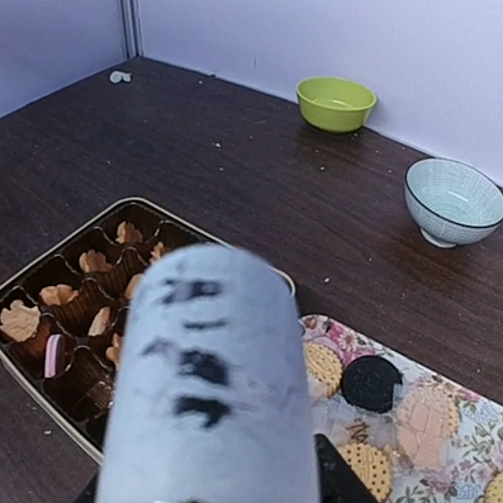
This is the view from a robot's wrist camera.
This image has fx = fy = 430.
Input: Suppose two grippers wait at opposite side edges of the image. Which one, left or right, has the longer reach to the pale blue bowl near (455,205)?
Output: left
Input: To centre the floral tray near (497,440) in the photo, should the floral tray near (497,440) be slid right or left, as seen from the camera?
Output: left
